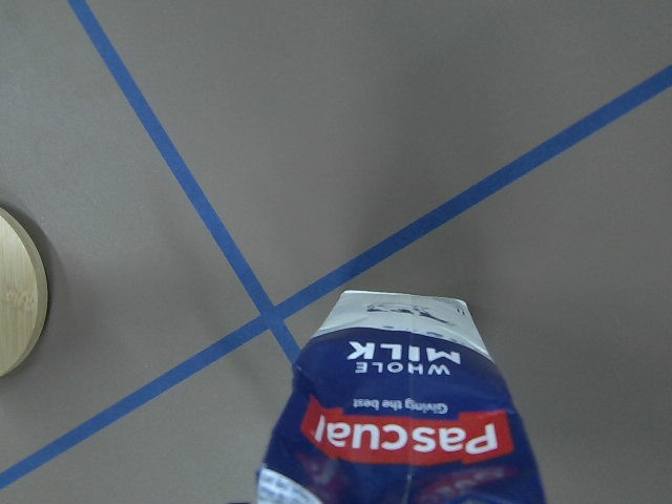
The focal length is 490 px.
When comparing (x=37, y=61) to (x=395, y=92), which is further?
(x=37, y=61)

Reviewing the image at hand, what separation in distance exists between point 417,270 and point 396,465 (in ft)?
0.580

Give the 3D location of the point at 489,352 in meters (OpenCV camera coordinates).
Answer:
(0.090, 0.057, 0.287)

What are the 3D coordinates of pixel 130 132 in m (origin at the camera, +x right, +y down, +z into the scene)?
(-0.128, -0.076, 0.304)

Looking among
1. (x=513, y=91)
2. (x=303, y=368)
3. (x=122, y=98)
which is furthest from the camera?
(x=122, y=98)

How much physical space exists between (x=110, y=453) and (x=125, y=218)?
0.514ft

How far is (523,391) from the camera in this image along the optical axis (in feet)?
0.941

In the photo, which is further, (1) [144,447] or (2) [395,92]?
(1) [144,447]

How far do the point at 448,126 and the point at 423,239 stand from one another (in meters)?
0.066

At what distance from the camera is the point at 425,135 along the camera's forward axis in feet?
0.923

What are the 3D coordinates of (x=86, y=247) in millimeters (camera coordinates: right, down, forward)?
(-161, -5, 315)

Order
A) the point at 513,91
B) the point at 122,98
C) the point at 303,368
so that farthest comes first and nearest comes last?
the point at 122,98, the point at 513,91, the point at 303,368

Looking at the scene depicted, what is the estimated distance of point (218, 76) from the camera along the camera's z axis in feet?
0.964

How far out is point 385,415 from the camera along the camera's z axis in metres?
0.134

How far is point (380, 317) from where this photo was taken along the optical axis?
0.653 feet

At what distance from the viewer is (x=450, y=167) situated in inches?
11.06

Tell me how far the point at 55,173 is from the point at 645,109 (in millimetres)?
353

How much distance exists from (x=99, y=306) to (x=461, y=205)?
0.237 metres

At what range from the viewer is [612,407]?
0.923ft

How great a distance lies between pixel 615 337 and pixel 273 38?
263mm

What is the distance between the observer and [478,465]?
0.381 ft

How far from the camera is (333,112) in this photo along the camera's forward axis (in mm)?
287
